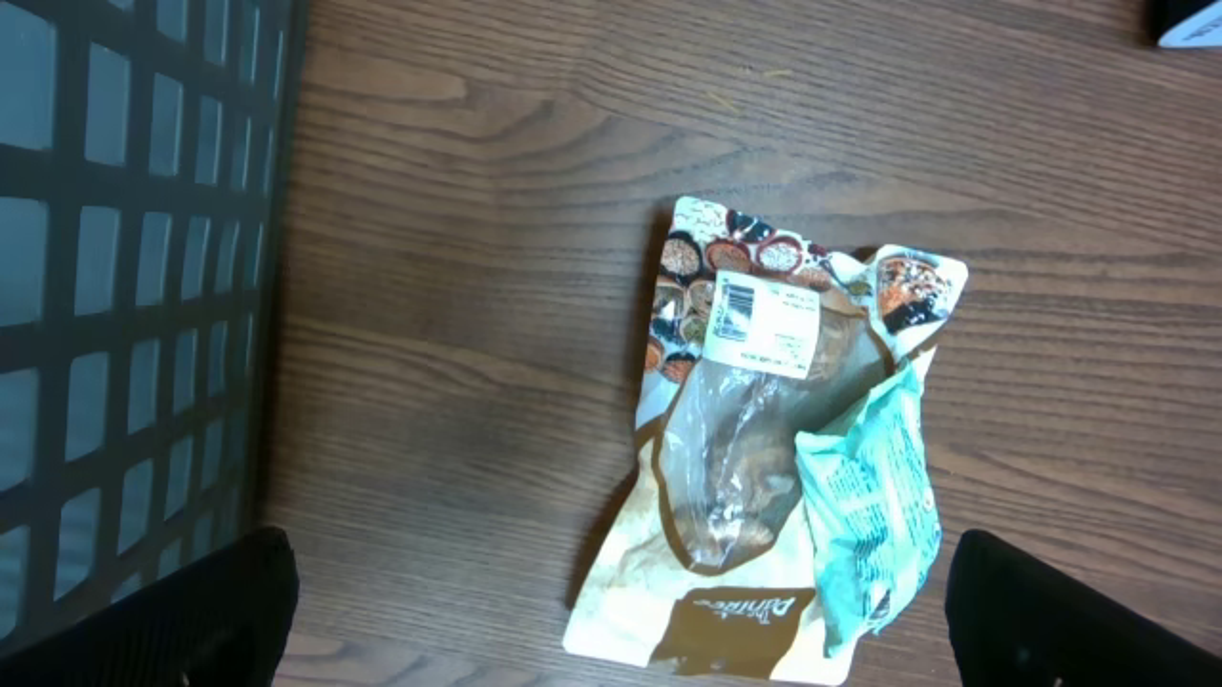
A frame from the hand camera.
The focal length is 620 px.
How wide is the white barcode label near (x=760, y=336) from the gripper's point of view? Approx. 4.9 centimeters
